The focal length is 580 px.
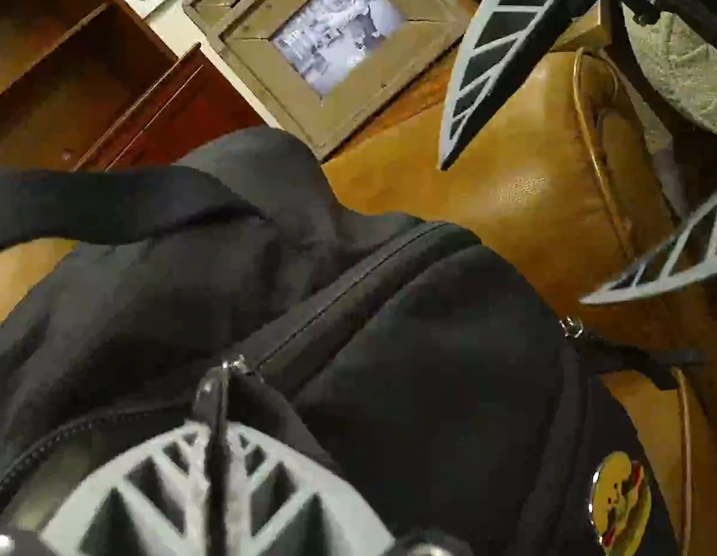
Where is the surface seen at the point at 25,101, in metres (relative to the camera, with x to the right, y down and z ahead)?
(-1.123, -0.623, 1.790)

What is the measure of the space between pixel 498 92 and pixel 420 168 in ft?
1.007

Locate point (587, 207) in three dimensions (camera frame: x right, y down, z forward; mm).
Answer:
(162, -49, 434)

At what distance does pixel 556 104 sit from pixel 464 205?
0.100m

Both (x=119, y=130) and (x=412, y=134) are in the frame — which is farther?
(x=119, y=130)

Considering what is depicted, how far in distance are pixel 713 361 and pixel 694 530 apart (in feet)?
0.790

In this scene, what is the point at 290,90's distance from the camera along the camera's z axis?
840 millimetres

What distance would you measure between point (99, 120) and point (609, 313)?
2.036 metres

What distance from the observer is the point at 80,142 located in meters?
1.949

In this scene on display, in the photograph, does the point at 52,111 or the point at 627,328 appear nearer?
the point at 627,328

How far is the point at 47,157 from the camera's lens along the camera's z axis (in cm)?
183.2

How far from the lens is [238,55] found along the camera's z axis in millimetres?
827

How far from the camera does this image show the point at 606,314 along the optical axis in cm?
45.7

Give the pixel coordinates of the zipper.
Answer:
(218, 395)

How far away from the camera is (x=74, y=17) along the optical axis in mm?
1945

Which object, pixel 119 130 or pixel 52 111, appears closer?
pixel 119 130

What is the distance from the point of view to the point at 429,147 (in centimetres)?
53.6

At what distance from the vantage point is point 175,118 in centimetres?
184.6
